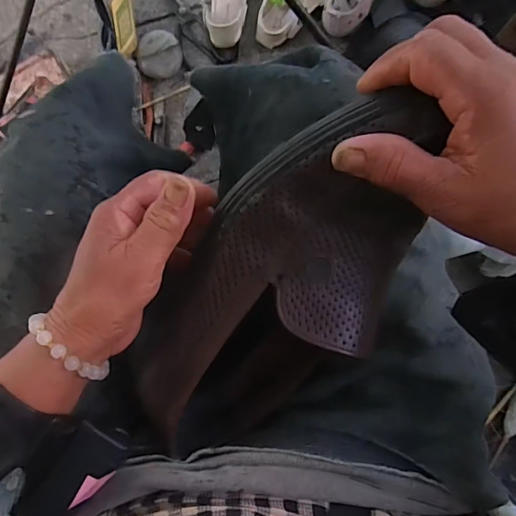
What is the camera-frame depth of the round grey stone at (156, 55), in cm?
75.4
